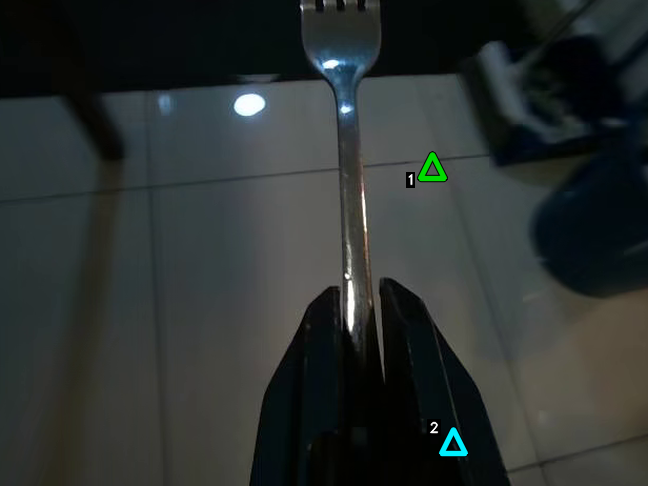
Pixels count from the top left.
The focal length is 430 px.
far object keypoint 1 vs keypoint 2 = Keypoint 1.
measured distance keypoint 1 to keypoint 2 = 856 mm.
